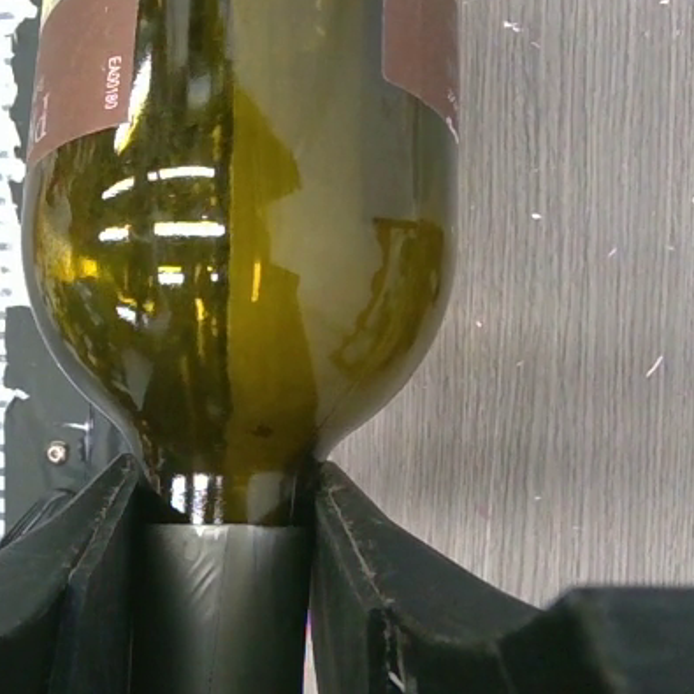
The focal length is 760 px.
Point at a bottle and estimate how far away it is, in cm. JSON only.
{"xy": [245, 102], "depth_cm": 10.3}
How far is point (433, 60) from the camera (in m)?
0.116
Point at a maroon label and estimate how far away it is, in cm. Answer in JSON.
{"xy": [85, 50], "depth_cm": 11.0}
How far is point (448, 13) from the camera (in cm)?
12.2
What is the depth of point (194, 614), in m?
0.111
